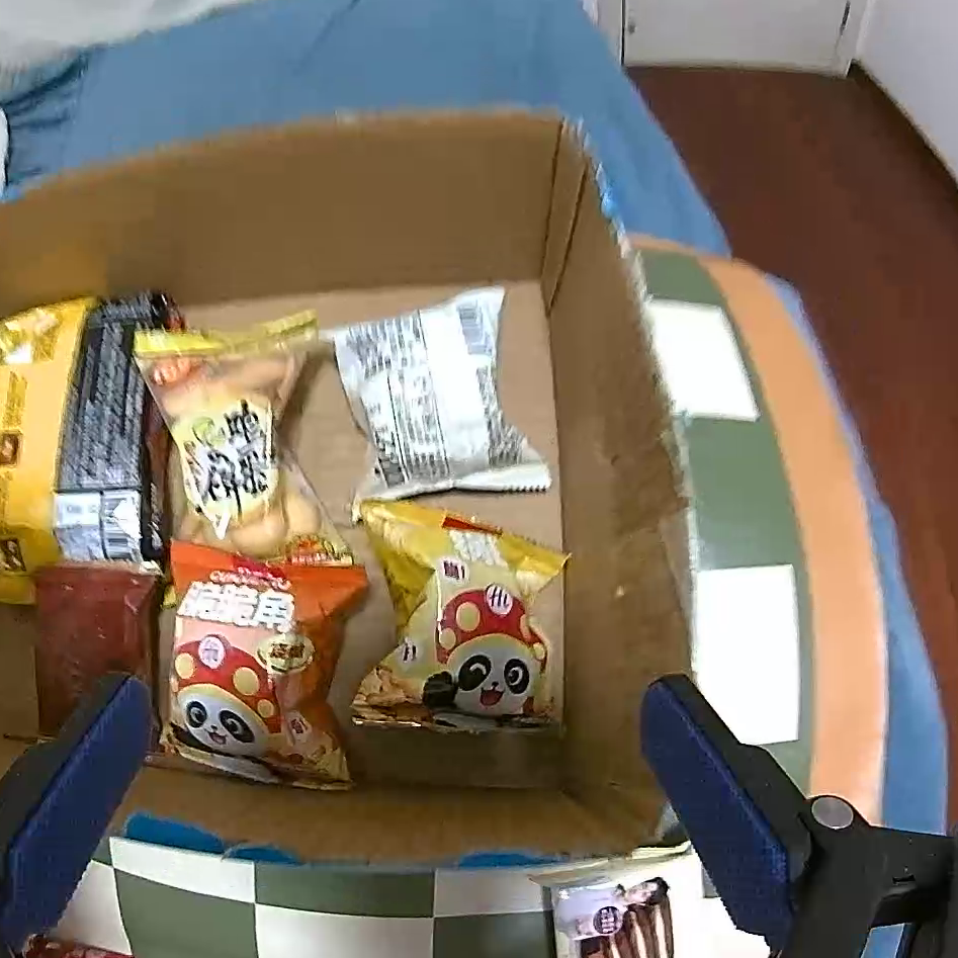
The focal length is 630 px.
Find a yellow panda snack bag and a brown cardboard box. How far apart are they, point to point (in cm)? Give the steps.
Yellow panda snack bag: pixel (467, 664), depth ≈ 20.3 cm
Brown cardboard box: pixel (395, 211), depth ≈ 25.4 cm
Offset in the image plane ≈ 18.4 cm
Depth offset = 25.4 - 20.3 = 5.1 cm
Total distance = sqrt(offset in the image plane^2 + depth offset^2) = sqrt(18.4^2 + 5.1^2) = 19.1 cm
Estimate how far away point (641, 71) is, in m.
1.388
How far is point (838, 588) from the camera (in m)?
0.218
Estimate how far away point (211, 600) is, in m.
0.225
